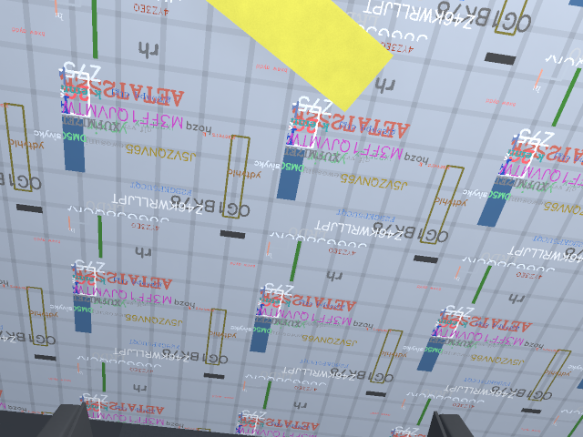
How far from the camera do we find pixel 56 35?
15.07 inches

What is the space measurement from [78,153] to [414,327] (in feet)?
1.349

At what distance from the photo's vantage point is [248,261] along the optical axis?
19.68 inches

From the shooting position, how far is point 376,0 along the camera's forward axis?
0.385 meters

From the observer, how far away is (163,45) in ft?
1.286

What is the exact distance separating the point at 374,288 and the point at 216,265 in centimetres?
17.7

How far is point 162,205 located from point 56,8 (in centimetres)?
19.4

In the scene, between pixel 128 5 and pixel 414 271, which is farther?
pixel 414 271

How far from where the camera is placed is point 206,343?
0.553 meters

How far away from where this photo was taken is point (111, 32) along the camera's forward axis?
384mm

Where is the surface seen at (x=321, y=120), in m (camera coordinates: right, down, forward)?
(0.027, -0.090, 0.430)

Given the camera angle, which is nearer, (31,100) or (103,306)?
(31,100)

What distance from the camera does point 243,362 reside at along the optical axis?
570mm

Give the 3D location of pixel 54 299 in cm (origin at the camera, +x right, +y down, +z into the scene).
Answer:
(-26.9, 9.3, 51.3)

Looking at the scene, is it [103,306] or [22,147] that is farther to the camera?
[103,306]

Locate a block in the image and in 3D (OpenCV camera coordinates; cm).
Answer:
[312, 43], at (1.5, -12.6, 33.6)

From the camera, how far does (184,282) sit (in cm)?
50.9

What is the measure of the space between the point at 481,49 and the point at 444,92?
4.4cm
